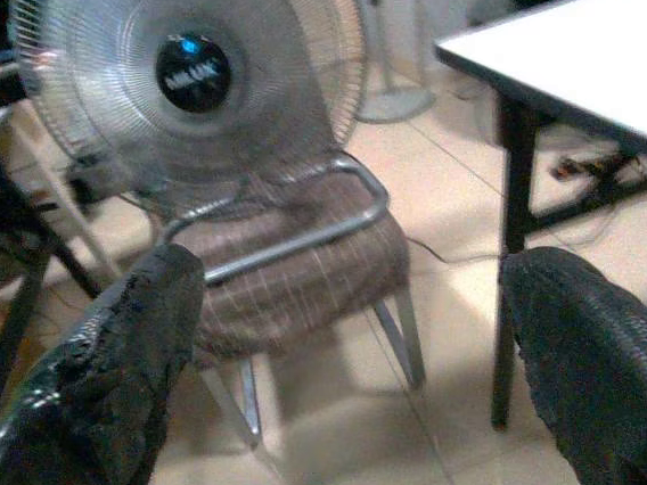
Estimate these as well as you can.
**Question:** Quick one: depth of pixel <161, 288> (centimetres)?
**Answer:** 7.9 cm

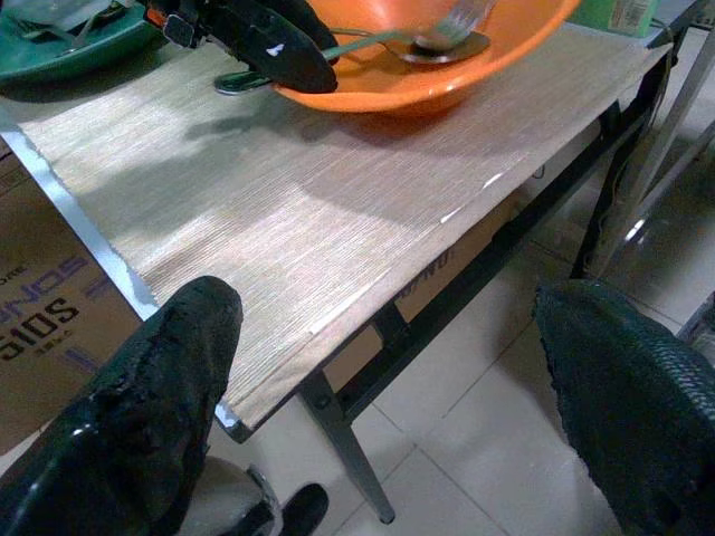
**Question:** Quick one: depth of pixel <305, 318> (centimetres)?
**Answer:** 20.9 cm

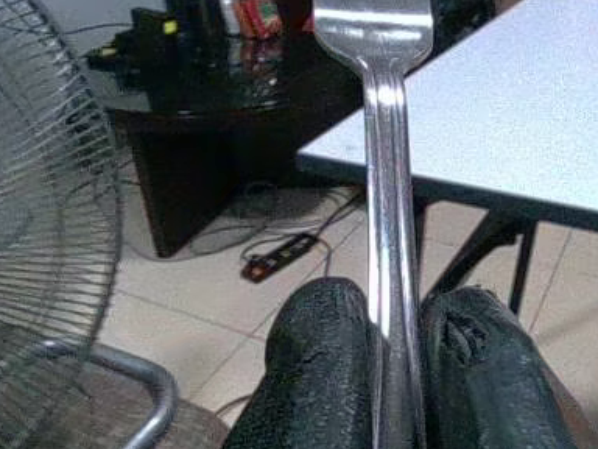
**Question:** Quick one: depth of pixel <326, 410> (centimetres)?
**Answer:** 6.3 cm

